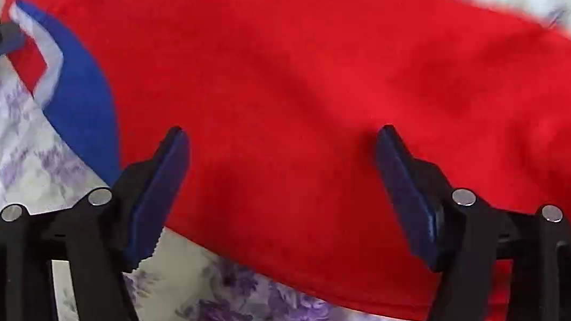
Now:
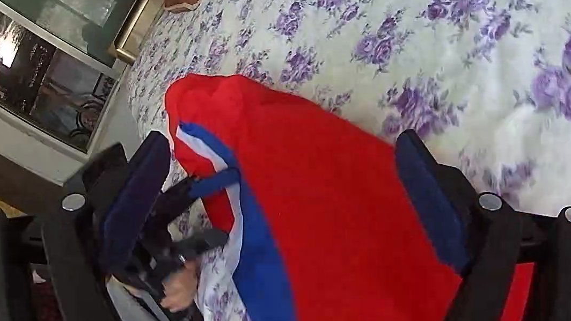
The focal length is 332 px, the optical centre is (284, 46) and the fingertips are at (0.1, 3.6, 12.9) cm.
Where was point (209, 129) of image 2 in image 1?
[41, 7]
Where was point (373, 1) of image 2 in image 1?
out of view
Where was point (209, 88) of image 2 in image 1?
out of view
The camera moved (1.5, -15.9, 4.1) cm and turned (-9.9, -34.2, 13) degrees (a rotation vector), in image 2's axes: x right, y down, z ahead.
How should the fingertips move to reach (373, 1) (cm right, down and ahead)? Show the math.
In image 1: out of view, so can't triangulate
Estimated depth ≈ 29.4 cm
Right of the camera ≈ 8.2 cm
Down from the camera ≈ -4.2 cm
From the fingertips = (right, down, depth) - fingertips = (8.2, -4.2, 29.4) - (0.1, 3.6, 12.9) = (8.1, -7.8, 16.5) cm
Would closing now pinch that exact spot? no
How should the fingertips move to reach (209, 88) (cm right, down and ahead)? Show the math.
In image 1: out of view, so can't triangulate
Estimated depth ≈ 36.3 cm
Right of the camera ≈ -8.4 cm
Down from the camera ≈ 4.6 cm
From the fingertips = (right, down, depth) - fingertips = (-8.4, 4.6, 36.3) - (0.1, 3.6, 12.9) = (-8.5, 1.0, 23.4) cm
Would closing now pinch that exact spot? no
